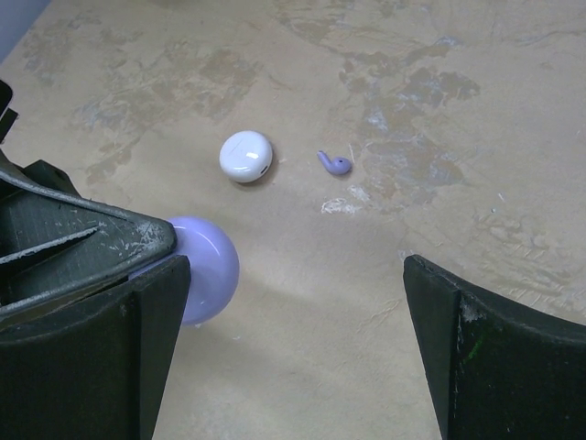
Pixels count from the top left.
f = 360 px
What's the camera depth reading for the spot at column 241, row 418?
26.9 centimetres.

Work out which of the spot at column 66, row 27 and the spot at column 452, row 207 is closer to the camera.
The spot at column 452, row 207.

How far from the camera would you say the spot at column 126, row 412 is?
9.6 centimetres.

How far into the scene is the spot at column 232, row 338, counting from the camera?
29.1 centimetres.

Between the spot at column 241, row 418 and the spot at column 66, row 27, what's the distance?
55.3 centimetres.

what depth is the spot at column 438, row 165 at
29.5 centimetres.

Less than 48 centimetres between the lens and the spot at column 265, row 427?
Yes.

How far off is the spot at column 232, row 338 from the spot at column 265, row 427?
7.0 centimetres.

